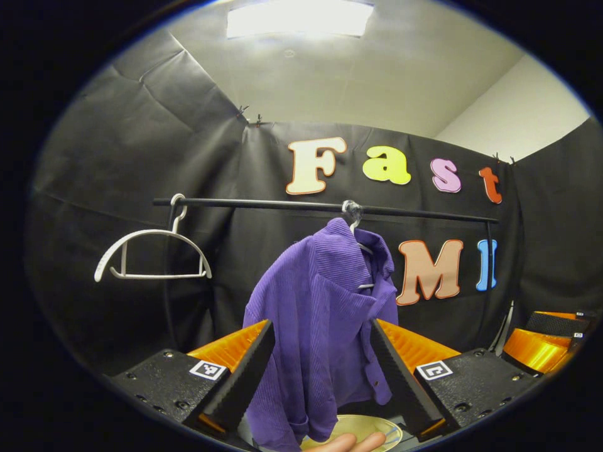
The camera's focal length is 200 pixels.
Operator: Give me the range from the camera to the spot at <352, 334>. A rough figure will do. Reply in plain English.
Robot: The spot at <352, 334> sits about 0.25 m away.
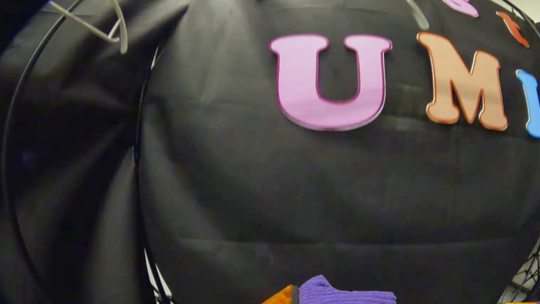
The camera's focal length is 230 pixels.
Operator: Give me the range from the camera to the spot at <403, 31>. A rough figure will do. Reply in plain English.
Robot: The spot at <403, 31> sits about 0.43 m away.
